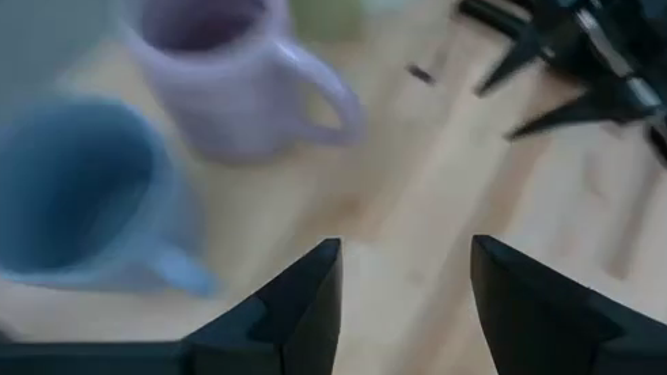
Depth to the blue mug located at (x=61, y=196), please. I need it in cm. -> About 32.8 cm.
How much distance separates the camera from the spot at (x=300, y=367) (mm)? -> About 68 mm.
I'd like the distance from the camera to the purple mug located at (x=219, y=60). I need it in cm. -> About 20.3 cm.
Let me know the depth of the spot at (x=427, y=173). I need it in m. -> About 0.458 m.
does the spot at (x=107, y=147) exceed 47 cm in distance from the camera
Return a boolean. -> False
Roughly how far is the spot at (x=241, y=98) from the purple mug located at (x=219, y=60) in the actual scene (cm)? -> About 3.5 cm.
